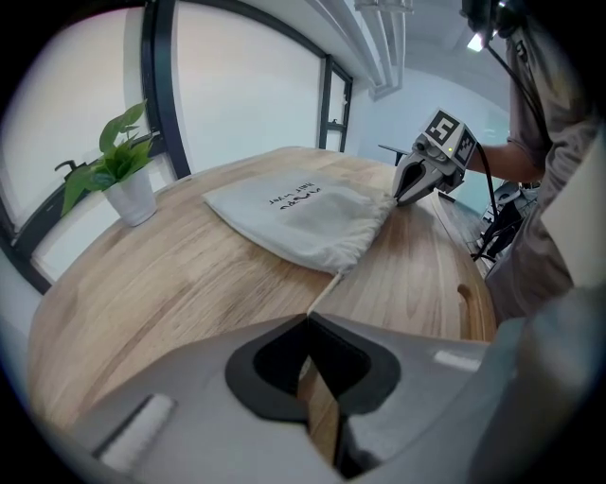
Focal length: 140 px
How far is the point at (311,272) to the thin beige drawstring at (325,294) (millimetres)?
About 29 millimetres.

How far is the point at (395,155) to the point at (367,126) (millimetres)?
About 654 millimetres.

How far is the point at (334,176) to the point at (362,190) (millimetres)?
About 109 millimetres.

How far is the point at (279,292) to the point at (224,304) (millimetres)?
About 51 millimetres.

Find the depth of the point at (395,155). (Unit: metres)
About 1.874 metres.

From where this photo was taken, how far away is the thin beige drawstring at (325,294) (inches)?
About 4.9 inches.

